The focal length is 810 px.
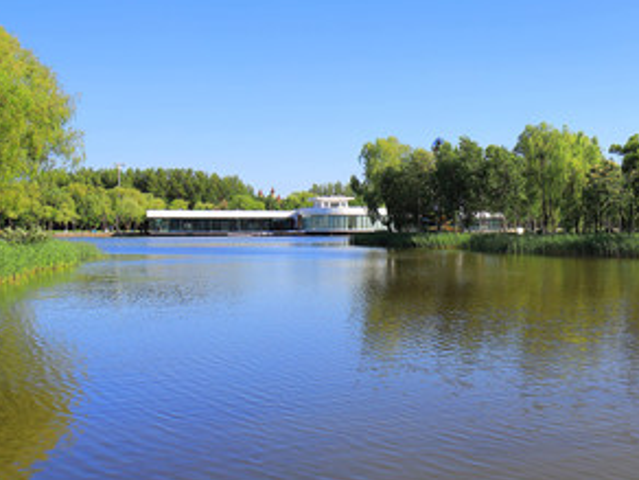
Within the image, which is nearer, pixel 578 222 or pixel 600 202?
pixel 600 202

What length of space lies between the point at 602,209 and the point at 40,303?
1546 inches

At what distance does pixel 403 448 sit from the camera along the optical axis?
8.03 m

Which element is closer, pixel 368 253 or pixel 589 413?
pixel 589 413

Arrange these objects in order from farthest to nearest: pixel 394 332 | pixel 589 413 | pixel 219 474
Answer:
pixel 394 332, pixel 589 413, pixel 219 474

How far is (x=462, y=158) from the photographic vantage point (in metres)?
63.9

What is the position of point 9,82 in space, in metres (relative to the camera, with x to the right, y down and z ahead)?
(-11.01, -5.85, 32.79)

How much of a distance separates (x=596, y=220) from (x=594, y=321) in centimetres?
4242

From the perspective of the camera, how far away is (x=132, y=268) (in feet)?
136

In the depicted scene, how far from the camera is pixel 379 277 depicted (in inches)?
1308

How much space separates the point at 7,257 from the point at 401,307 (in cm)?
1785

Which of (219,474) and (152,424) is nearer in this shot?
(219,474)

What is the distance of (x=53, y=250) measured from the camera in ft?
136

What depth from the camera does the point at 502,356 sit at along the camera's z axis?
1297 centimetres

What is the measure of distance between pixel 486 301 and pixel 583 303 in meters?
2.72

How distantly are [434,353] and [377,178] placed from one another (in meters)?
60.8

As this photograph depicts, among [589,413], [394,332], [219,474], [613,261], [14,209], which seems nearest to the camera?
[219,474]

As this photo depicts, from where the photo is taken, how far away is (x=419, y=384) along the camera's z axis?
11.1 metres

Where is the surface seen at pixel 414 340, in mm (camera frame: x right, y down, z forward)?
(1823, 1872, 15109)

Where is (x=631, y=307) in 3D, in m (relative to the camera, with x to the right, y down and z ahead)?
(7.84, 1.73, 19.38)

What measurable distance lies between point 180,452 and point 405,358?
5533 millimetres

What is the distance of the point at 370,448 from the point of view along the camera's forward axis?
810 cm

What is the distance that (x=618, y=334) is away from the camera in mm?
14949
